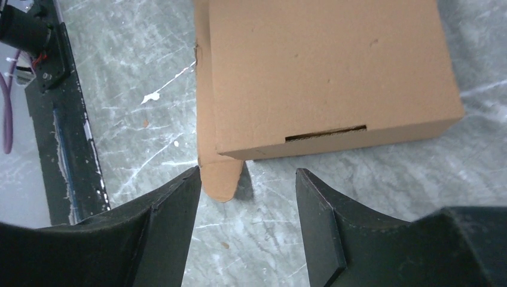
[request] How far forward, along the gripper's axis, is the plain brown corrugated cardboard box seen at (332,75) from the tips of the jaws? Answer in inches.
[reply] Still 3.3 in.
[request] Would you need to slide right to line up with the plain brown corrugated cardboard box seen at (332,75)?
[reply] yes
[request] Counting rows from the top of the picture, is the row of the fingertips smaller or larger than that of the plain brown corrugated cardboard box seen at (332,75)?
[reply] The row number is larger for the fingertips.
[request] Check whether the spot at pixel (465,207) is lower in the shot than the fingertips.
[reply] Yes.
